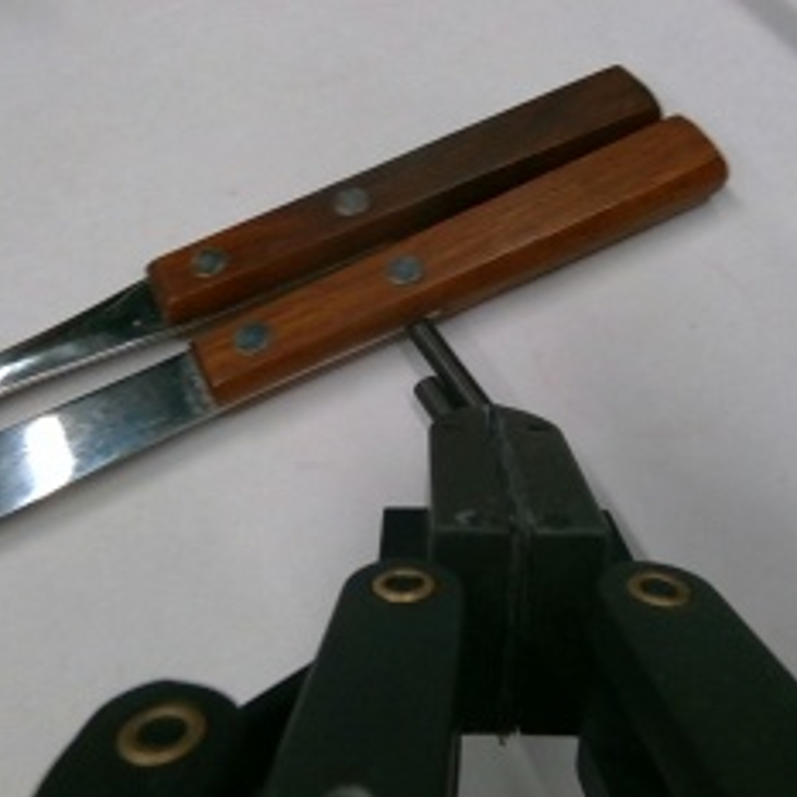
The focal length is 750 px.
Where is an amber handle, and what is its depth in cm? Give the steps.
Pixel: (634, 183)
Opposite edges: (206, 378), (713, 146)
Size in the image = sqrt((713 - 206)^2 + (378 - 146)^2) = 558 px
Actual size ≈ 9.5 cm
Depth = focal length * actual size / size in the image = 750 * 9.5 / 558 = 12.8 cm
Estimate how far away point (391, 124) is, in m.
0.151
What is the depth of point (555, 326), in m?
0.127
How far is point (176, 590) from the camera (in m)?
0.110
